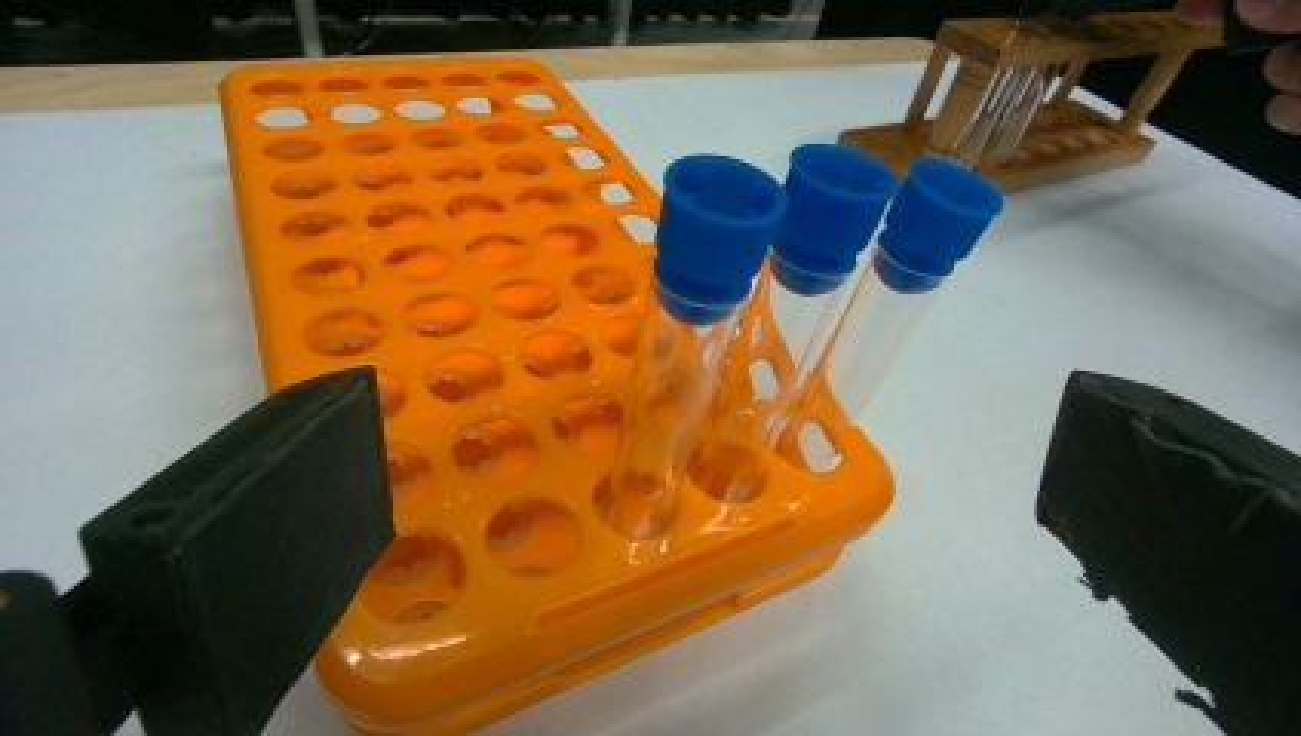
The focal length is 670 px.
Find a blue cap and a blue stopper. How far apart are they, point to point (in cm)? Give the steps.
Blue cap: pixel (725, 200), depth: about 8.9 cm
Blue stopper: pixel (946, 207), depth: about 10.7 cm
Gap in the image plane: about 3.8 cm
Depth gap = 10.7 - 8.9 = 1.8 cm
Total distance = sqrt(gap in the image plane^2 + depth gap^2) = sqrt(3.8^2 + 1.8^2) = 4.2 cm
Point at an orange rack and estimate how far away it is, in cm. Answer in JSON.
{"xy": [449, 207], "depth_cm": 20.4}
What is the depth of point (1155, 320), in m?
0.314
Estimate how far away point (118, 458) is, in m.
0.179
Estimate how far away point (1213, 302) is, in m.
0.334
